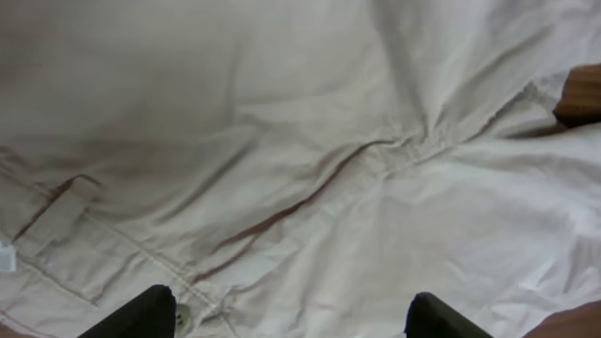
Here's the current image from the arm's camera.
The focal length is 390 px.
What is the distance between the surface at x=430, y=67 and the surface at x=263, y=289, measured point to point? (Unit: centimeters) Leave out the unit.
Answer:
17.9
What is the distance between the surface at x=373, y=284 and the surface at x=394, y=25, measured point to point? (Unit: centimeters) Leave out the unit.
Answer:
18.7
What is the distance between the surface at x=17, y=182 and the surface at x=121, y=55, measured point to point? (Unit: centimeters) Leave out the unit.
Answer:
8.2
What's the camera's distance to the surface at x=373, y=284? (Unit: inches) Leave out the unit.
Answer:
11.6
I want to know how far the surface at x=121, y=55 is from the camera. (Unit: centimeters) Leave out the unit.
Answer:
17.5
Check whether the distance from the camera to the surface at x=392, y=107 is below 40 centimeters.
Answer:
yes
